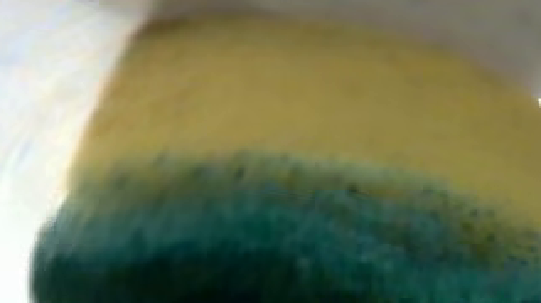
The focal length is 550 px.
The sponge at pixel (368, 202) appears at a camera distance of 69 millimetres.
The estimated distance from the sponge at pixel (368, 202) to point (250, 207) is 15 millimetres.
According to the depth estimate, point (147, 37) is 74 millimetres from the camera.
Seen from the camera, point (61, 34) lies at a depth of 71 millimetres.
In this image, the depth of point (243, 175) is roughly 69 millimetres.
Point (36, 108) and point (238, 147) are 28 millimetres apart.
